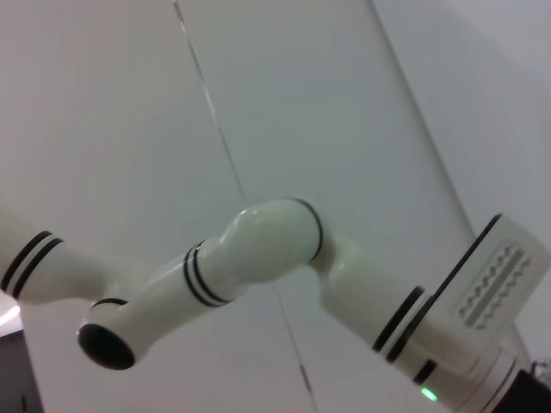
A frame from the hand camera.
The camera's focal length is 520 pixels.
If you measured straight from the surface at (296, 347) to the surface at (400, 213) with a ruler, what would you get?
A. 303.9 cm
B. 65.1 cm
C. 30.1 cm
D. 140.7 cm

C

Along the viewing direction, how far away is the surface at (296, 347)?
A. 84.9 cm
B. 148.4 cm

A

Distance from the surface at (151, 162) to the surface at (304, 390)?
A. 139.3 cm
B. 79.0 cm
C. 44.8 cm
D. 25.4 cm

C

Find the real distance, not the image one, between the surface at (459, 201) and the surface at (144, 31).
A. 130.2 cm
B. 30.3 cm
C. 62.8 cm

C

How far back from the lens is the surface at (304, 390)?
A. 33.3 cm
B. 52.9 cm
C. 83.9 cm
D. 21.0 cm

C

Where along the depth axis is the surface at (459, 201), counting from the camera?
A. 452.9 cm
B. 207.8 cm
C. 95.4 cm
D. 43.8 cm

C

